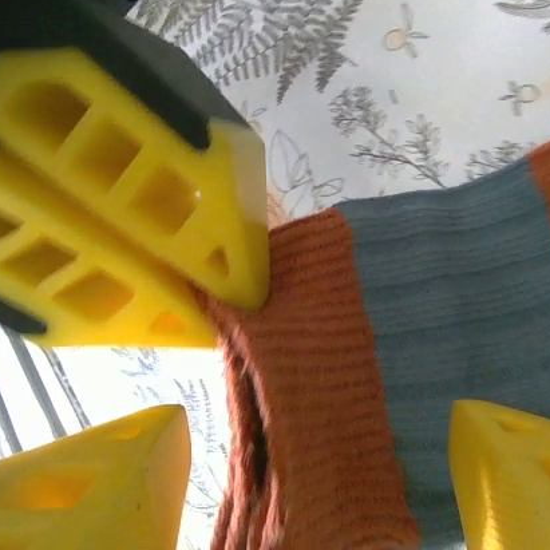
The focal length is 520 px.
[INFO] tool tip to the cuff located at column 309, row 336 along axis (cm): 1.9
